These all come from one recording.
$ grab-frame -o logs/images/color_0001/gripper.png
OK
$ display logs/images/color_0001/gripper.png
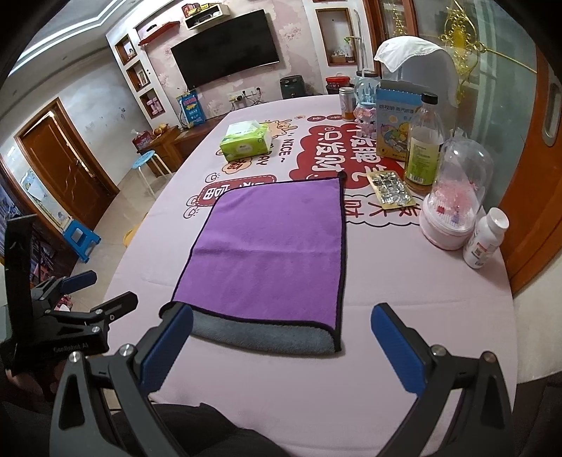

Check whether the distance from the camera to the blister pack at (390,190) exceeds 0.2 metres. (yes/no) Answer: yes
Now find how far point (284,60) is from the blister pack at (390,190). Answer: approximately 2.062 metres
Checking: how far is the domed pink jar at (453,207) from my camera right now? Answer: approximately 0.261 metres
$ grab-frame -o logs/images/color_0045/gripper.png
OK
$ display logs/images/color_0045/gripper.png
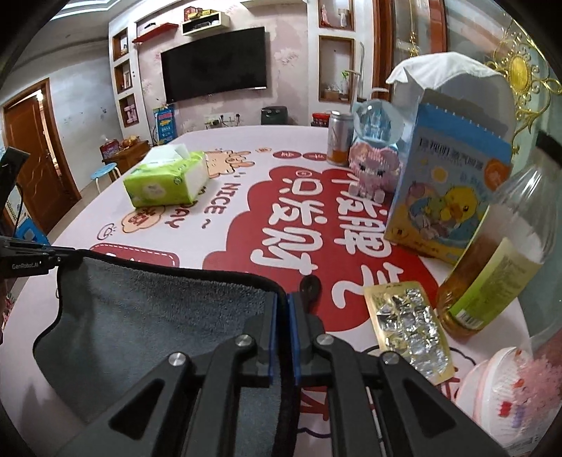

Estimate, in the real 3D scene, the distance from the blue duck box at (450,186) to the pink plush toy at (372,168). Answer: approximately 0.142 metres
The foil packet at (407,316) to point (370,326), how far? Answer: approximately 0.038 metres
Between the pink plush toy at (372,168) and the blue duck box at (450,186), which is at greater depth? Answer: the pink plush toy
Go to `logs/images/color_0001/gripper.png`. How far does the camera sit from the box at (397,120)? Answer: approximately 0.361 metres
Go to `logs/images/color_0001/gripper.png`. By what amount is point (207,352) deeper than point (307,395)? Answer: approximately 0.063 metres
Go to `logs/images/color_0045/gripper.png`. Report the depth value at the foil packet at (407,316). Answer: approximately 0.170 metres
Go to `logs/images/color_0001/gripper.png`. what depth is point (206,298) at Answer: approximately 0.339 metres
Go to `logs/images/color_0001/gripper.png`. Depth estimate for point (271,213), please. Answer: approximately 0.418 metres
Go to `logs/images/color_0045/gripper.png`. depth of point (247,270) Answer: approximately 0.228 metres
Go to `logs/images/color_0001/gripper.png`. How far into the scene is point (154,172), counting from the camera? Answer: approximately 2.417 metres
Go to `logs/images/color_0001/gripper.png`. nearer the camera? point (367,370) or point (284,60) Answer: point (367,370)
